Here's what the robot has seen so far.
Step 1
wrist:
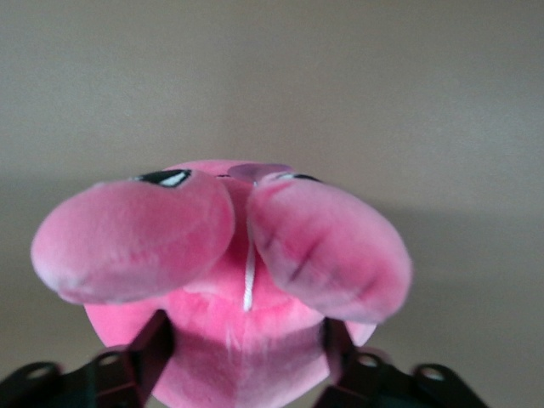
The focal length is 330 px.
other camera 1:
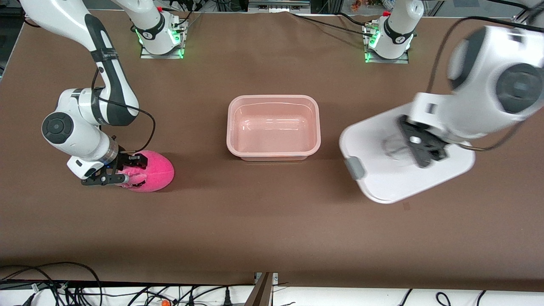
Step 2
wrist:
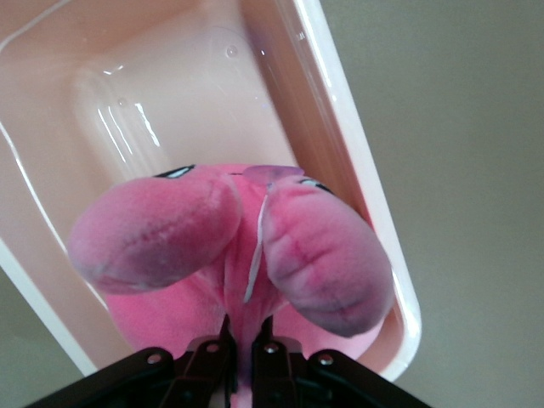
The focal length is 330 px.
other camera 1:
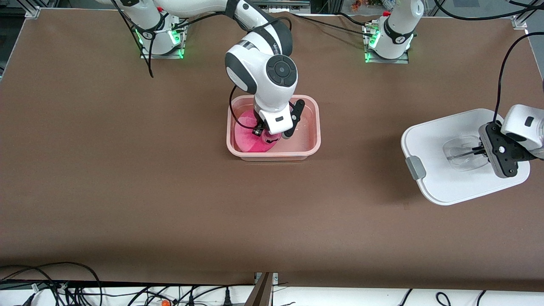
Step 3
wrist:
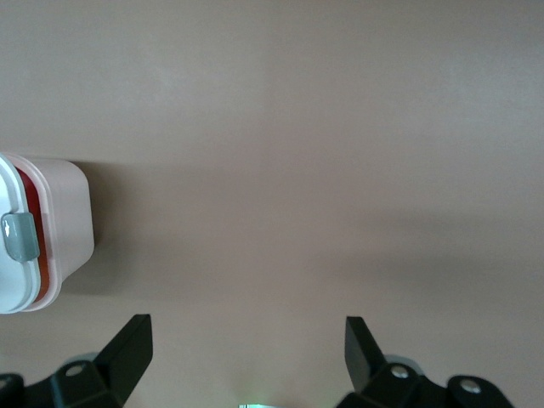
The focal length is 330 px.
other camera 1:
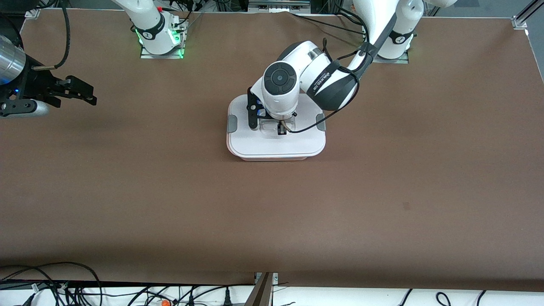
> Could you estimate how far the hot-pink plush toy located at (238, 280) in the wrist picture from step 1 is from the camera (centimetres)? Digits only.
12.5
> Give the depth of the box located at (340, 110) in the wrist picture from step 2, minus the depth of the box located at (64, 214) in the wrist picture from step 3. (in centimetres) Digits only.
-31.3
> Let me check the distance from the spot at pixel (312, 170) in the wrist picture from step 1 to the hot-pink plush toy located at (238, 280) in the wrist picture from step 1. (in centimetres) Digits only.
15.6
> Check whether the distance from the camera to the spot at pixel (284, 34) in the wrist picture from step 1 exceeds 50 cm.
no
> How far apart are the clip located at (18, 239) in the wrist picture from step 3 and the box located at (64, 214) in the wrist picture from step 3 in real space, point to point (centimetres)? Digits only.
8.3
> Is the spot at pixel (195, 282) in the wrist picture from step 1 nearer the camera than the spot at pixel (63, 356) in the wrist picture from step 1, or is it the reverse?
spot at pixel (195, 282) in the wrist picture from step 1
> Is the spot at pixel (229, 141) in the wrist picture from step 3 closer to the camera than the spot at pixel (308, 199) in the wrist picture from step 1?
no
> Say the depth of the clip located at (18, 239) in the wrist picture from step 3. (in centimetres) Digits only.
41.3
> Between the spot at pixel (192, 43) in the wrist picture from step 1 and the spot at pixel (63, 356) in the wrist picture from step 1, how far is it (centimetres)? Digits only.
28.3
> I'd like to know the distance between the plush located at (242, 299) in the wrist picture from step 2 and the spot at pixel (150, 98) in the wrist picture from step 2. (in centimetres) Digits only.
24.1
